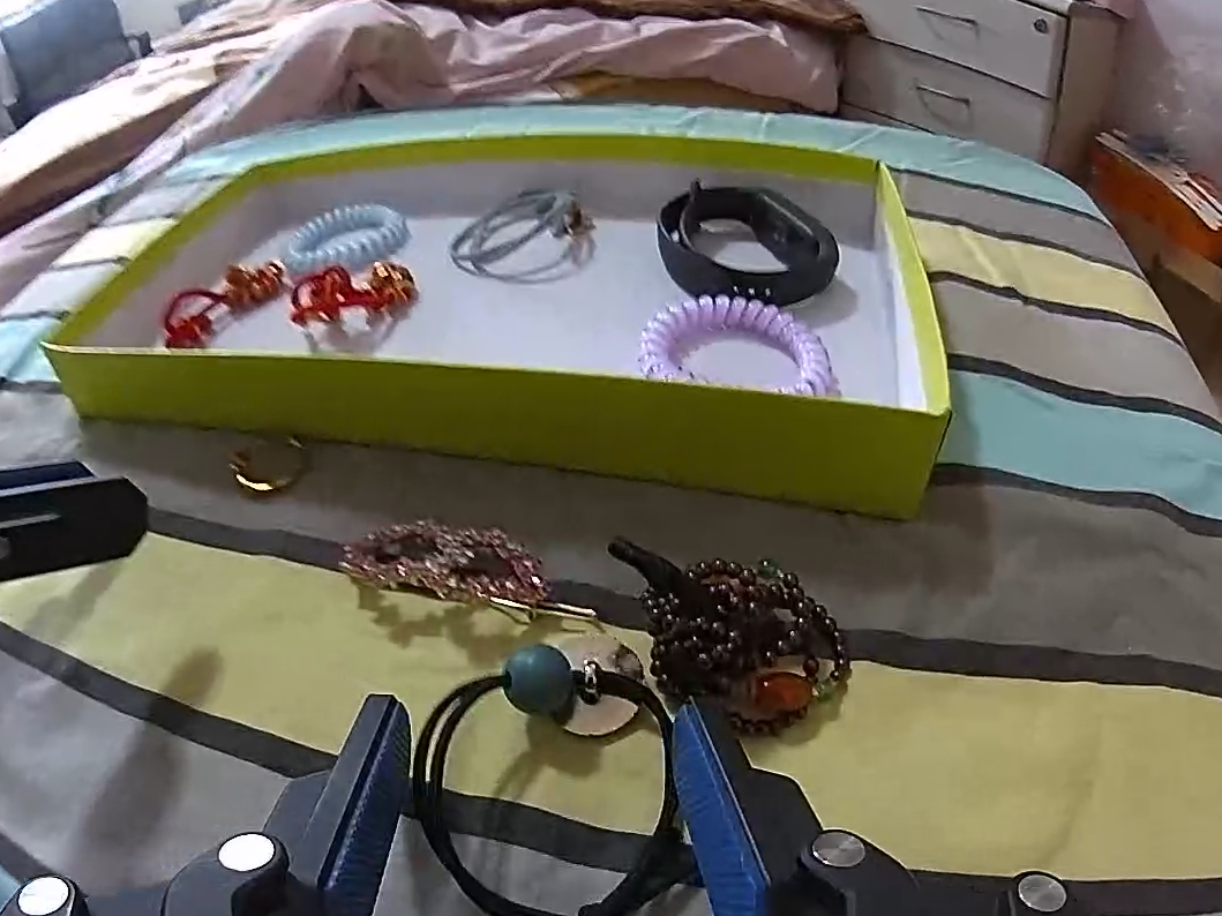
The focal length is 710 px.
If this image were rotated 180 degrees, on which side of the black wristband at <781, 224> would the teal bead at <538, 677> be, left or right?
A) left B) right
B
If I drag the teal bead at <538, 677> straight toward the black wristband, which way does it move in the image, right or left?
A) right B) left
A
If this photo were rotated 180 degrees, which would then sit nearer the bottom edge, the teal bead at <538, 677> or the black wristband?
A) the black wristband B) the teal bead
A
Would the centre of the photo get closer to the striped cloth at <1082, 692> if the striped cloth at <1082, 692> were nudged slightly rightward?
A) yes B) no
B
If each object's y is its pixel distance from the top edge of the image, which is nearer zero, the black wristband or the teal bead at <538, 677>?
A) the teal bead B) the black wristband
B
If a background remover erased everything farther away than the nearer of the teal bead at <538, 677> and the black wristband, would the teal bead at <538, 677> survive?
A) yes B) no
A
